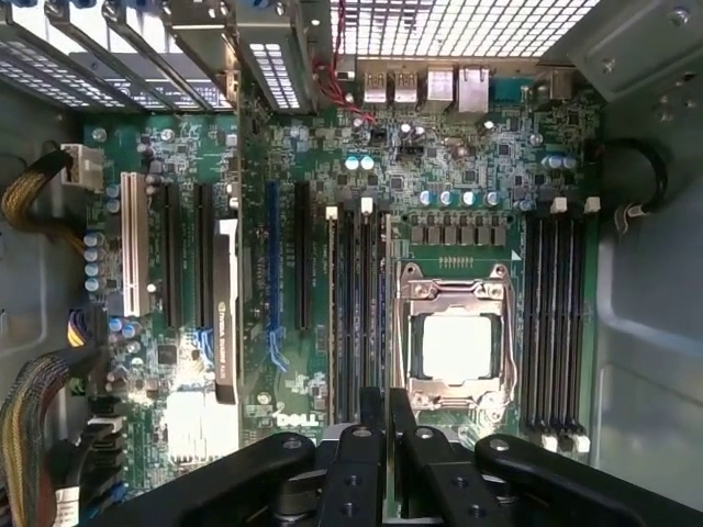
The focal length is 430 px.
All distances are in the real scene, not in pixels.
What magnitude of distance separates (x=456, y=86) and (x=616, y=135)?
0.335 feet

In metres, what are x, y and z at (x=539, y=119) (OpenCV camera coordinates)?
(0.118, -0.094, 0.268)

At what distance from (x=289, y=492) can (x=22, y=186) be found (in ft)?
0.640

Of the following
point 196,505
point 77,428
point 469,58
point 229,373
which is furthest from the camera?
point 77,428

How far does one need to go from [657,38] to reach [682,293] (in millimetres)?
117

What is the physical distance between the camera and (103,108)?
0.254m

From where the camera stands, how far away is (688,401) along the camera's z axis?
0.203m

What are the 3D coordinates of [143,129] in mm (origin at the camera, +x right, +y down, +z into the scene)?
(-128, -86, 265)

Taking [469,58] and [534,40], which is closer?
[534,40]

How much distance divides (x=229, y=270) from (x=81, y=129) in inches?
6.05

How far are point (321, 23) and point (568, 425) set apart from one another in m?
0.271

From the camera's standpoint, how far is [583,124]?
27.0 cm

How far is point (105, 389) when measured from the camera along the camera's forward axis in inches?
10.54

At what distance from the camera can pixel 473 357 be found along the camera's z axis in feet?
0.885

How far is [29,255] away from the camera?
230 millimetres

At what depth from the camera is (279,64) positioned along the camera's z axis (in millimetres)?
190

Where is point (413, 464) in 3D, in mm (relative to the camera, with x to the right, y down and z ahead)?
(14, 45, 98)

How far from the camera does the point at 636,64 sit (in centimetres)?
18.7

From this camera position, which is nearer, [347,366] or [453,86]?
[453,86]

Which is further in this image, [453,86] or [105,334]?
[105,334]

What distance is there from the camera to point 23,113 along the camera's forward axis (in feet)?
0.739

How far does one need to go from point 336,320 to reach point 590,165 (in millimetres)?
188

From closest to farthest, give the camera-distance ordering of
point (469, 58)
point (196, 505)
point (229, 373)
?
point (196, 505) → point (229, 373) → point (469, 58)
